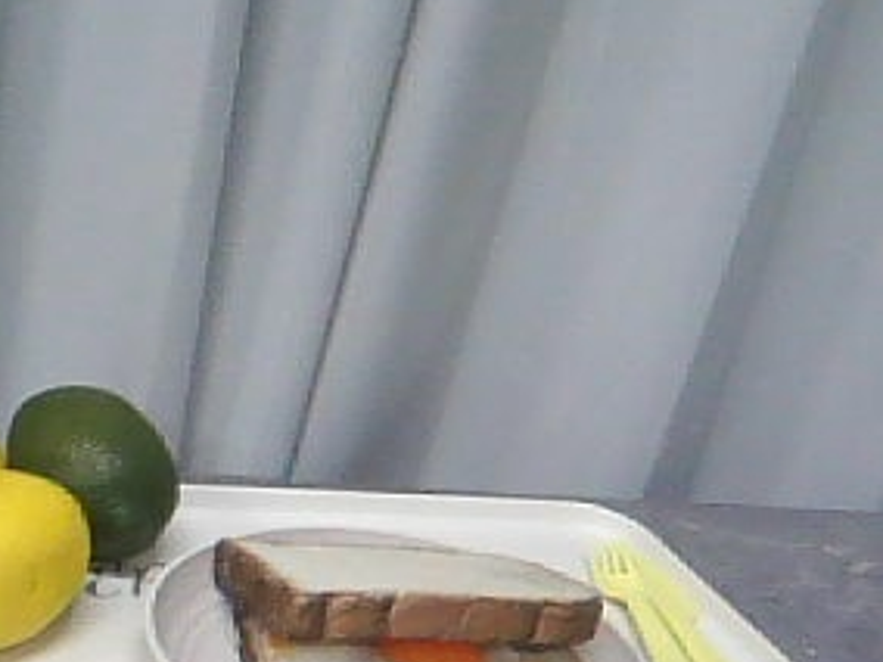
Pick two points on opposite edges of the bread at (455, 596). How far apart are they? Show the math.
True size ≈ 15.1 cm
Endpoints: (217, 587), (603, 602)
Apparent size = √((603 - 217)² + (602 - 587)²) = 386 px
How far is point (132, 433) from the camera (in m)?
0.621
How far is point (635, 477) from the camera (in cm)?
88.3
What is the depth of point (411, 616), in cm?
55.2
